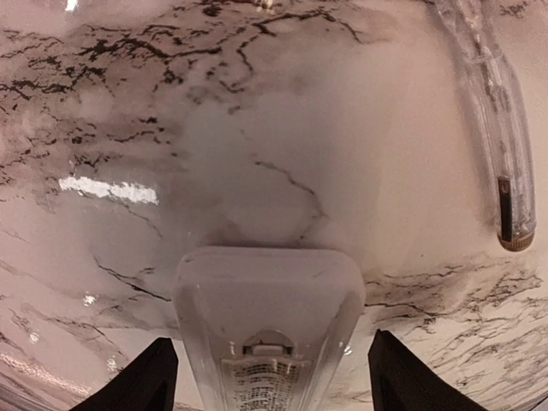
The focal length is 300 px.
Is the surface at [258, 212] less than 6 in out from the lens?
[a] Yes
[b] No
[a] Yes
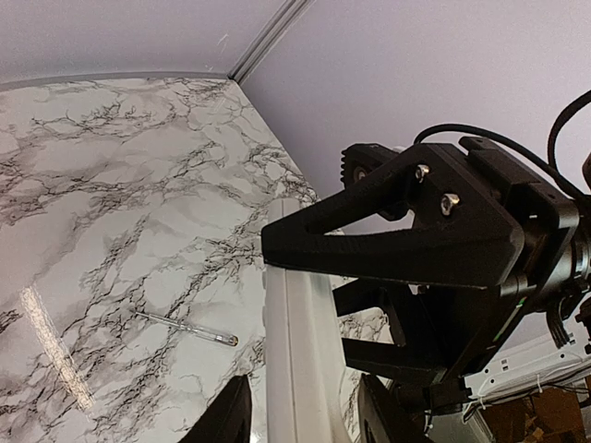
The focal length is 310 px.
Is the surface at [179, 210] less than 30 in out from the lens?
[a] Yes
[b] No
[a] Yes
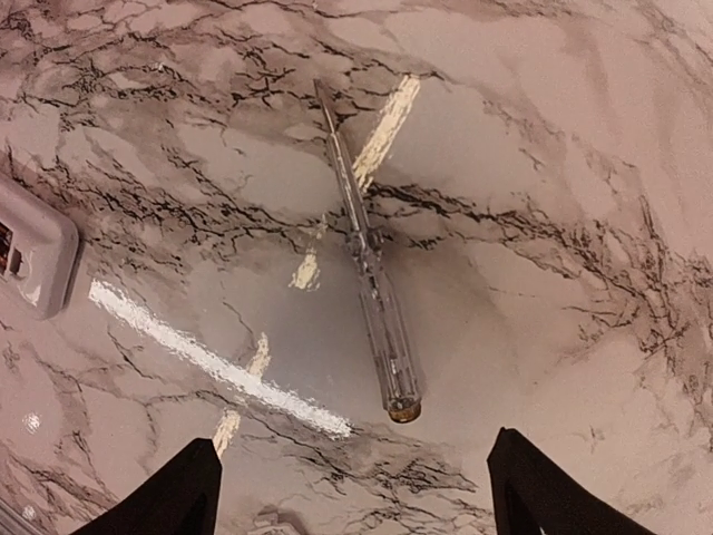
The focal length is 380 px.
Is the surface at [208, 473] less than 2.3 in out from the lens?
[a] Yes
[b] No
[b] No
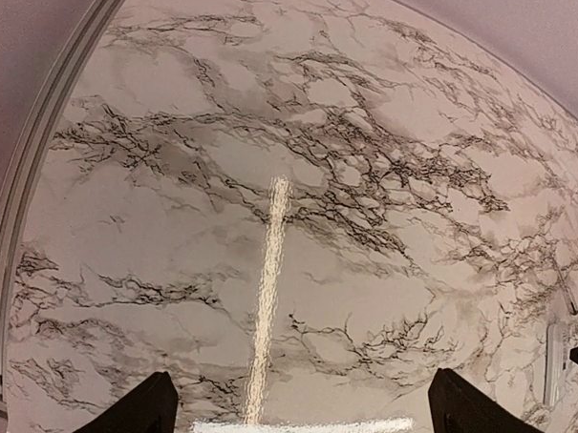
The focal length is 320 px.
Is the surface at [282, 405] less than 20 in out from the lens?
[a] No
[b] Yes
[b] Yes
